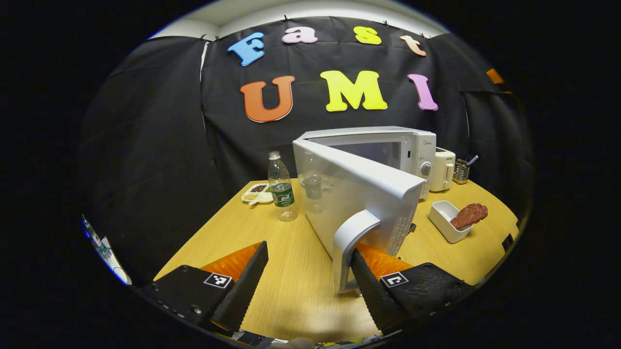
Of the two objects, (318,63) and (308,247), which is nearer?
(308,247)

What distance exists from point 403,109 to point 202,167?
3.860ft

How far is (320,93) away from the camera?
27.45 inches

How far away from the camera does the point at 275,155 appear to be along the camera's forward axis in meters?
0.382

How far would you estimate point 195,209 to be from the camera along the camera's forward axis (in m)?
0.656

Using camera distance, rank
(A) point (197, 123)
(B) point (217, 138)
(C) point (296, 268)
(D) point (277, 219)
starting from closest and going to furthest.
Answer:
(C) point (296, 268), (D) point (277, 219), (A) point (197, 123), (B) point (217, 138)

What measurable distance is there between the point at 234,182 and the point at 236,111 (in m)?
0.455

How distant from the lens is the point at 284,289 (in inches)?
8.26

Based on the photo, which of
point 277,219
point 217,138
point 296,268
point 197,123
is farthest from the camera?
point 217,138

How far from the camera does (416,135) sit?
325mm

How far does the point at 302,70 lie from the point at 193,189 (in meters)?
0.932

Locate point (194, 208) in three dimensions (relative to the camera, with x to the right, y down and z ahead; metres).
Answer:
(-0.614, 0.192, 0.654)

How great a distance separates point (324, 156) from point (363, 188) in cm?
8.7

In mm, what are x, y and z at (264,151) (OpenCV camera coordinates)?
(-235, -151, 781)

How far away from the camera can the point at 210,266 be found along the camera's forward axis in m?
0.079

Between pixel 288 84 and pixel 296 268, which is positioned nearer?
pixel 296 268

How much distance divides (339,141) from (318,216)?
0.207 meters

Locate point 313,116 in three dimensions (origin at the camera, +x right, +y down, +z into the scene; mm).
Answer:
(21, -354, 735)

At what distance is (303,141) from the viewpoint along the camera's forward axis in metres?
0.336

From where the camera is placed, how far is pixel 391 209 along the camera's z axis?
0.331 ft

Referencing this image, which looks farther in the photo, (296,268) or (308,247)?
(308,247)

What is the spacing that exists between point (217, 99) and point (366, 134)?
0.830 meters

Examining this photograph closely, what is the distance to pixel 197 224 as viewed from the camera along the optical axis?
659mm
